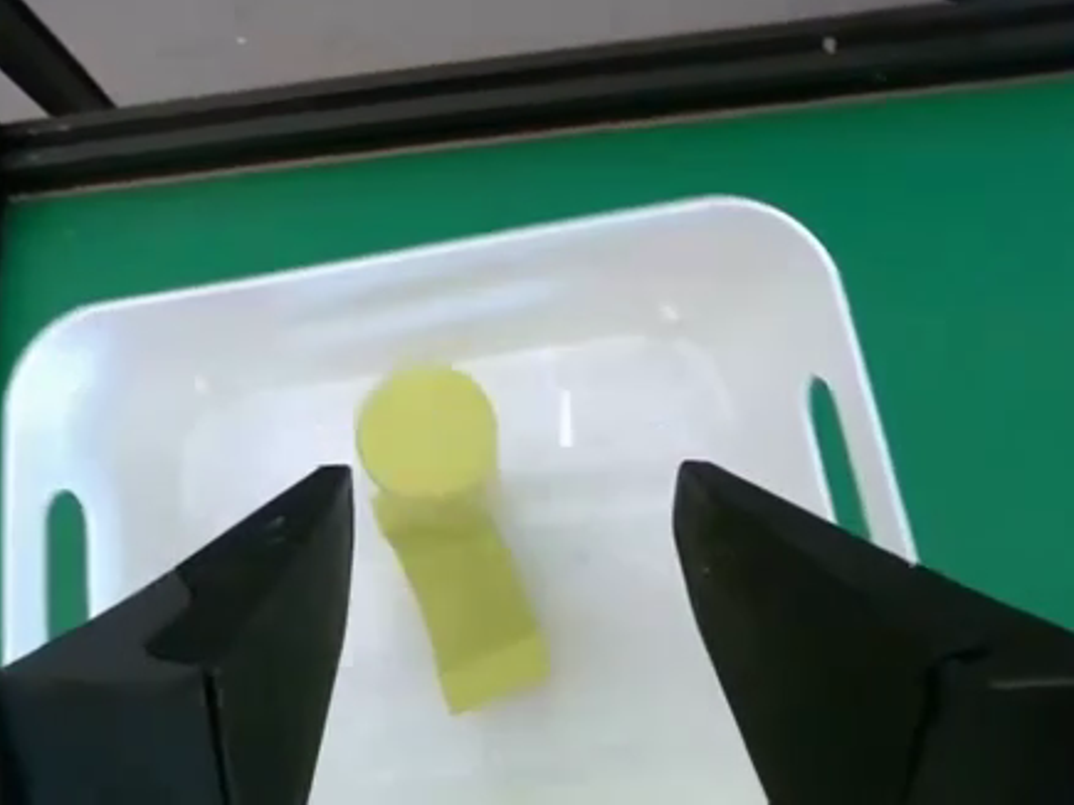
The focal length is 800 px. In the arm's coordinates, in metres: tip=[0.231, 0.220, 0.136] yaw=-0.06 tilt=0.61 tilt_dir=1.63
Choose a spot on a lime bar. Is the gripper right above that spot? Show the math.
Lime bar: pixel (475, 603)
Spot straight below the gripper: (513, 545)
Gap right in the picture ~ -0.011 m
Gap up in the picture ~ -0.016 m
Picture right, in the arm's axes = (cos(yaw), sin(yaw)) = (cos(-0.06), sin(-0.06)) = (0.998, -0.060)
Picture up, in the arm's axes = (-sin(yaw), cos(yaw)) = (0.060, 0.998)
Move = gap right * picture right + gap up * picture up = -0.011 * (0.998, -0.060) + (-0.016) * (0.060, 0.998) = (-0.012, -0.015) m
Target = tip + move = (0.231, 0.220) + (-0.012, -0.015) = (0.219, 0.205) m
Distance to move = sqrt((-0.012)**2 + (-0.015)**2) = 0.019 m
Lined up (within 0.02 m)? 0.019 < 0.02, so yes
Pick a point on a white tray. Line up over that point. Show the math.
White tray: pixel (139, 445)
Spot straight below the gripper: (513, 545)
Gap right in the picture ~ -0.111 m
Gap up in the picture ~ 0.029 m
Picture right, in the arm's axes = (cos(yaw), sin(yaw)) = (cos(-0.06), sin(-0.06)) = (0.998, -0.060)
Picture up, in the arm's axes = (-sin(yaw), cos(yaw)) = (0.060, 0.998)
Move = gap right * picture right + gap up * picture up = -0.111 * (0.998, -0.060) + 0.029 * (0.060, 0.998) = (-0.109, 0.036) m
Target = tip + move = (0.231, 0.220) + (-0.109, 0.036) = (0.122, 0.256) m
Distance to move = sqrt((-0.109)**2 + 0.036**2) = 0.115 m
Lined up before moving (within 0.02 m)? 0.115 >= 0.02, so no
